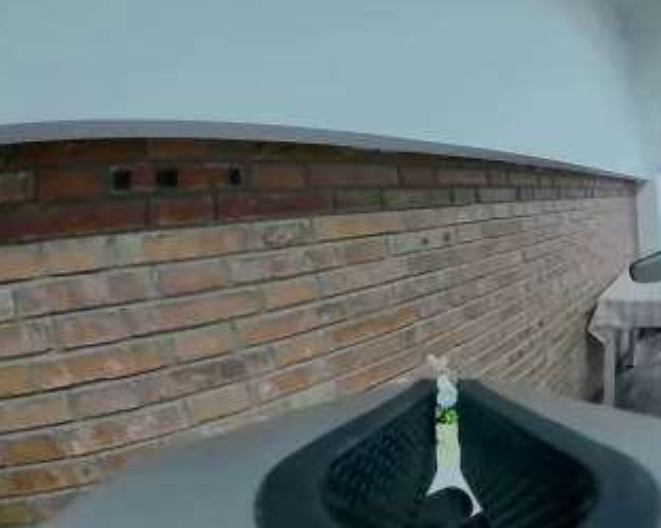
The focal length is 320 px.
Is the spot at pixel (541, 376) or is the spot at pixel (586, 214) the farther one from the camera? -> The spot at pixel (586, 214).
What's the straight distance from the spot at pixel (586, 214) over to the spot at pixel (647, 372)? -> About 137.2 centimetres.
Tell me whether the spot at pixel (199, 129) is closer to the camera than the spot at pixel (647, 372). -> Yes.
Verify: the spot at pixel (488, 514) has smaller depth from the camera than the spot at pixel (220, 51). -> Yes.
